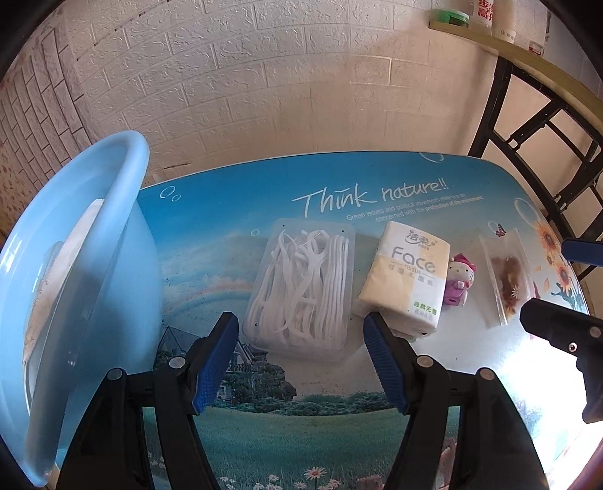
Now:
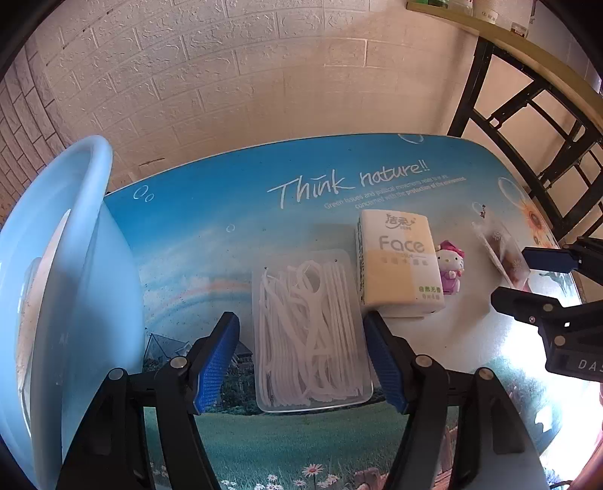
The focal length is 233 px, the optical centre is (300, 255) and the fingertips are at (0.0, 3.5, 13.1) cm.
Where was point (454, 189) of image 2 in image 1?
[471, 207]
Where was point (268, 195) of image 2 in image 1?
[292, 204]
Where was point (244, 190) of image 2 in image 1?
[269, 197]
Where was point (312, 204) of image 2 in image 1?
[335, 215]
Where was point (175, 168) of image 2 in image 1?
[201, 172]
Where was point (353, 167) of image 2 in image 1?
[375, 182]
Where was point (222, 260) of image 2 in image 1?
[245, 262]
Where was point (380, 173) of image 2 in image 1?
[401, 189]
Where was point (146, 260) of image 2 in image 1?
[169, 256]
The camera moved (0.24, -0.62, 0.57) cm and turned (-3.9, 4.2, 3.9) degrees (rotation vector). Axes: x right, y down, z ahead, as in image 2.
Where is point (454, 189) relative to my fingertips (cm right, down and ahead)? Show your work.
Match in image 1: (471, 207)
Lens distortion: too large to triangulate
Depth by eye ≈ 17.7 cm
Right of the camera ≈ 14.4 cm
Down from the camera ≈ -6.2 cm
Offset = (right, down, depth) − fingertips = (14.4, -6.2, 17.7) − (0.0, 3.5, 13.1) = (14.4, -9.7, 4.6) cm
Would the fingertips close on that exact spot? no
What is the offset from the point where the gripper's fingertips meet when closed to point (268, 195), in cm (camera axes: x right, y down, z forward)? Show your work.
Match in image 1: (292, 204)
Lens distortion: small
With the camera's turn undone = (292, 204) rotated by (3.9, -4.2, -3.9) degrees = (270, 188)
Shift in y = 188 − 195 = -7 px, too small to triangulate
Depth by eye ≈ 17.6 cm
Right of the camera = (x − centre x) × depth / focal length = (268 − 300) × 17.6 / 233 = -2.4 cm
Down from the camera = (y − centre y) × depth / focal length = (195 − 255) × 17.6 / 233 = -4.5 cm
Offset = (right, down, depth) − fingertips = (-2.4, -4.5, 17.6) − (0.0, 3.5, 13.1) = (-2.4, -8.0, 4.5) cm
Would the fingertips close on that exact spot? no
